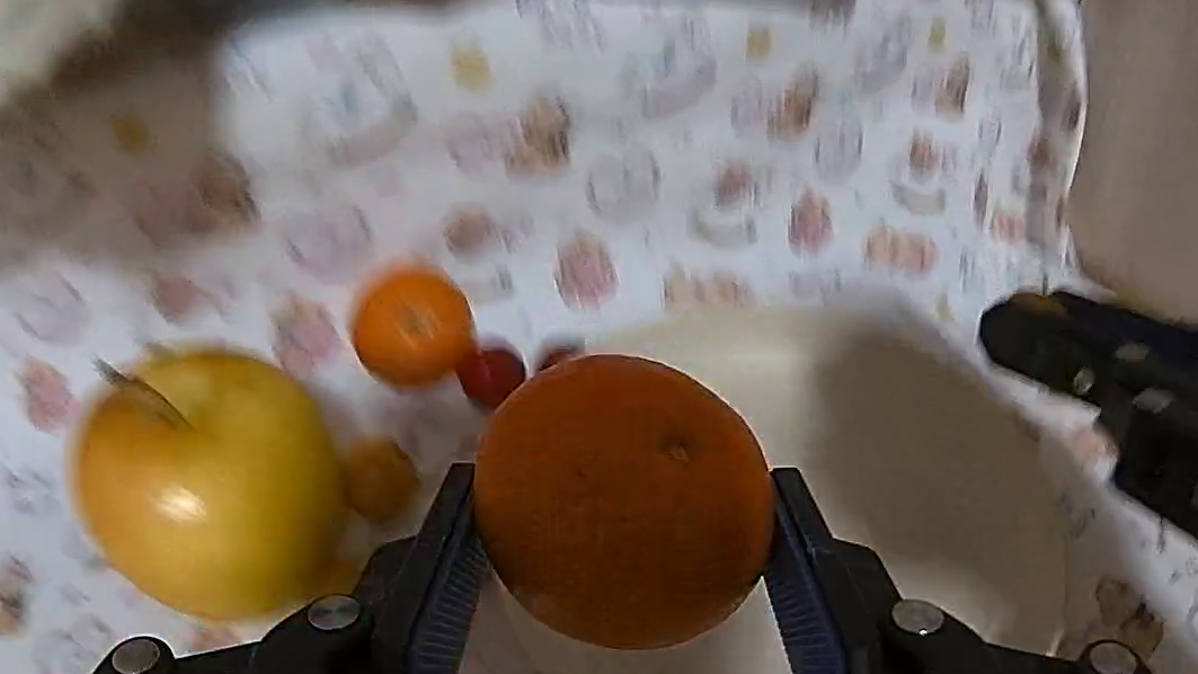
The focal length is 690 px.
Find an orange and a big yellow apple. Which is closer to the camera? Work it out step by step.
Orange: pixel (623, 488), depth ≈ 9.6 cm
Big yellow apple: pixel (204, 468), depth ≈ 15.9 cm
Depths: 9.6 < 15.9
Closer: orange
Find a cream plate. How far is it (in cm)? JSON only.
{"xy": [917, 468], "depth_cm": 24.1}
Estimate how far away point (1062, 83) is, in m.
0.378
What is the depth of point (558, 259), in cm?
31.9
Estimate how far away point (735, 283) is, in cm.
34.6
